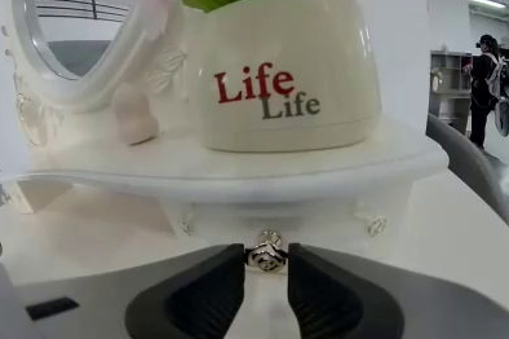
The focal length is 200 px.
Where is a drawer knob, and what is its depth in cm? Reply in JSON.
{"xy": [265, 252], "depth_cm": 9.2}
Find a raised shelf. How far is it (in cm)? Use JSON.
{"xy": [234, 167], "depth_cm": 9.7}
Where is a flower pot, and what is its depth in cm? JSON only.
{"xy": [287, 87], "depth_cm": 8.3}
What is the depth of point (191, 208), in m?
0.109
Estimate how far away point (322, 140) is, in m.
0.091
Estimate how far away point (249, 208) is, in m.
0.099
